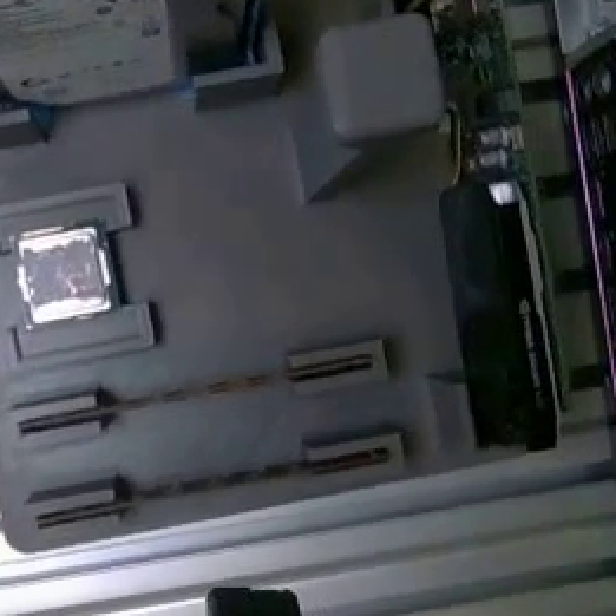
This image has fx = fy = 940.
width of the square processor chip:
0.035 m
